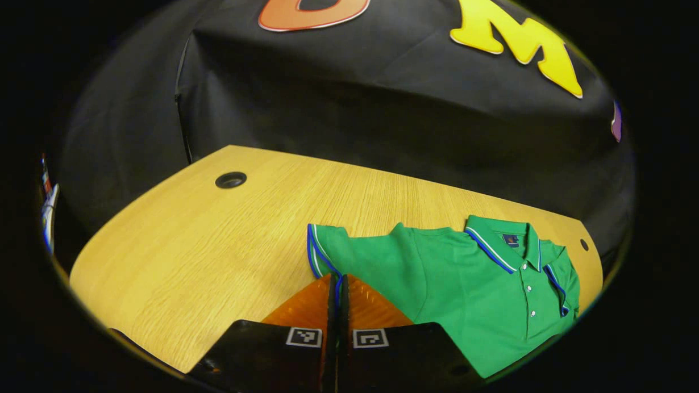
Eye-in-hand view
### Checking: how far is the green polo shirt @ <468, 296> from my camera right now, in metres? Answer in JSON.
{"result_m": 0.132}

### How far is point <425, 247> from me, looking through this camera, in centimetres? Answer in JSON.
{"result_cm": 19.2}

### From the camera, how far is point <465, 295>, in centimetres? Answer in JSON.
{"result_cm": 13.5}

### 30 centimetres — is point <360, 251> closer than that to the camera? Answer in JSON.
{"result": true}

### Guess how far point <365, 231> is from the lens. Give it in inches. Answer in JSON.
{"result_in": 8.5}

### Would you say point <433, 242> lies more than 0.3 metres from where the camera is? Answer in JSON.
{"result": false}

